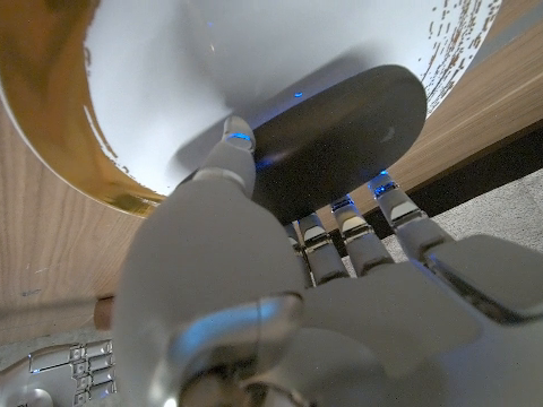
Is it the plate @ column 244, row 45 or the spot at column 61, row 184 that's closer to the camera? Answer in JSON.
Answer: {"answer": "plate @ column 244, row 45"}
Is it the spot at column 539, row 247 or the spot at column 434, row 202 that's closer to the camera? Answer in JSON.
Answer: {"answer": "spot at column 539, row 247"}
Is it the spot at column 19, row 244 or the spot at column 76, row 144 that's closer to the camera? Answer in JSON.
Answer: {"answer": "spot at column 76, row 144"}
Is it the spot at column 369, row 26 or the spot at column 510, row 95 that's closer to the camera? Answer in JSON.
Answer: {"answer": "spot at column 369, row 26"}
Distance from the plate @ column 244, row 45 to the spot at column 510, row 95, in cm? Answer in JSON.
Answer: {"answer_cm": 27.5}
